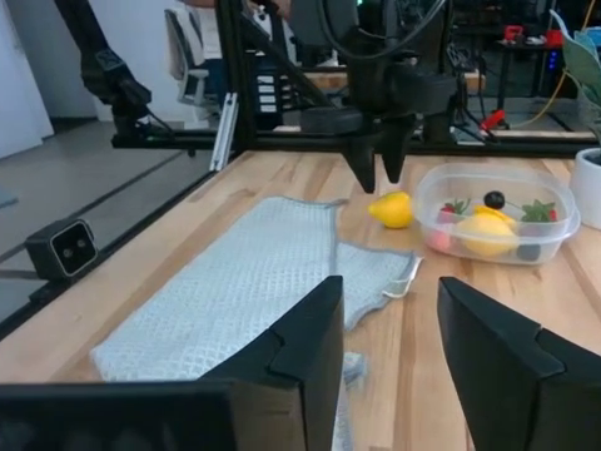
tupperware pixel: (496, 217)
